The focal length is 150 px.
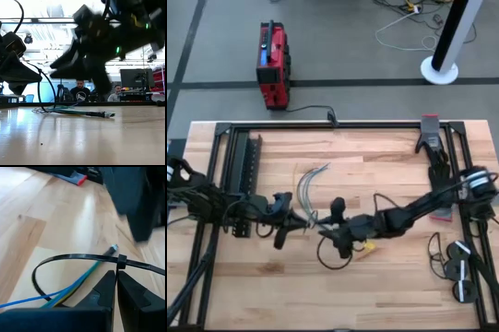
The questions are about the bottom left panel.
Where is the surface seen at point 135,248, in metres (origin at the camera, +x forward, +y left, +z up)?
(0.290, -0.107, 0.003)

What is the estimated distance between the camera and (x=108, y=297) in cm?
6.5

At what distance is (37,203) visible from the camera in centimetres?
32.3

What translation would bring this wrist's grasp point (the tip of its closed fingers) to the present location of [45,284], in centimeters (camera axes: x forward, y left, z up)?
(7.6, 6.8, -2.2)

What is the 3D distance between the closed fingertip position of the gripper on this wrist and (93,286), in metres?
0.095

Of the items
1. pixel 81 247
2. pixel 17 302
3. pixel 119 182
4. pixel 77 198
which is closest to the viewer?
pixel 119 182

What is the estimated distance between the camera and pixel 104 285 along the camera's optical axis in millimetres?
78

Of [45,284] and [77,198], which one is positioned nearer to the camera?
[45,284]

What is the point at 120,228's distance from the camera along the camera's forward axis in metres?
0.338

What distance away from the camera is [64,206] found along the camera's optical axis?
1.140ft

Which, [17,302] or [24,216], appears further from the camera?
[24,216]

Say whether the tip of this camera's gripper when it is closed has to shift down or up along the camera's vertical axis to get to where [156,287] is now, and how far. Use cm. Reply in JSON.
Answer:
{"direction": "down", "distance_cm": 4.0}

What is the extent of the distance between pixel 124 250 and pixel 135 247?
3.3cm

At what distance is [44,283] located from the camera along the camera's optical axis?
0.184 metres

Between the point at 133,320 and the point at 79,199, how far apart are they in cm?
37.3

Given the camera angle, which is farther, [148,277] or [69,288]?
[148,277]

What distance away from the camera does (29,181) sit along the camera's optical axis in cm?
39.8

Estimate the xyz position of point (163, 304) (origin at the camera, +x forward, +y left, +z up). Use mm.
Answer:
(55, -32, -22)

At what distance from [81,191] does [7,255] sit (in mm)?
321

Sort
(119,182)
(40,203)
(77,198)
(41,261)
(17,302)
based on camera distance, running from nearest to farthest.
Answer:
(119,182) < (17,302) < (41,261) < (40,203) < (77,198)

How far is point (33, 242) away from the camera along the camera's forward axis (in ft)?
0.763

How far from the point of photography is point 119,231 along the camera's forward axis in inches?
12.90

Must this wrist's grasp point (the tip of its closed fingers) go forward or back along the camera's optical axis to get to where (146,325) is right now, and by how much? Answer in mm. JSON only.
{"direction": "back", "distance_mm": 58}

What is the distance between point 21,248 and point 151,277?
0.672 feet

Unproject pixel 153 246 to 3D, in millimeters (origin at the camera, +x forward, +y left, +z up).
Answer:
(317, -160, 8)

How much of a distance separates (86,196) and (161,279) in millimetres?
305

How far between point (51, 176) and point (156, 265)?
40.3cm
